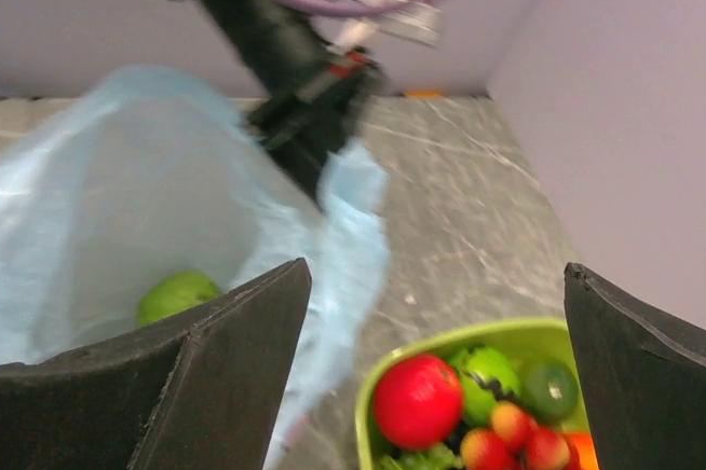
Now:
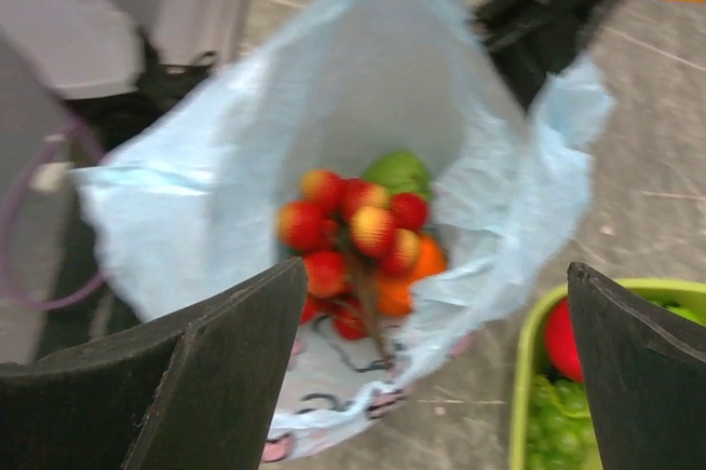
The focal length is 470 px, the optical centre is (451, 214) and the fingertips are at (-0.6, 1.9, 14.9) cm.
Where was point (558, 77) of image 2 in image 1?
[337, 155]
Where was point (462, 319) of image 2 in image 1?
[295, 407]
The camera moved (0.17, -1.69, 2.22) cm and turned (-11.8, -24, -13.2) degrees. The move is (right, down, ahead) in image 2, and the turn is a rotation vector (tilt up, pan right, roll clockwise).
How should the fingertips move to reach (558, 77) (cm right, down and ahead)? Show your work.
Same point in image 1: (337, 155)
Lens distortion: too large to triangulate
Estimated depth: about 29.0 cm
Right of the camera = (x - centre x) * depth / focal length = (558 - 451) * 29.0 / 470 = 6.6 cm
Down from the camera = (y - centre y) * depth / focal length = (77 - 214) * 29.0 / 470 = -8.5 cm
From the fingertips = (right, down, depth) - fingertips = (6.6, -8.5, 29.0) - (-0.6, 1.9, 14.9) = (7.2, -10.4, 14.1) cm
Between the fingers? no
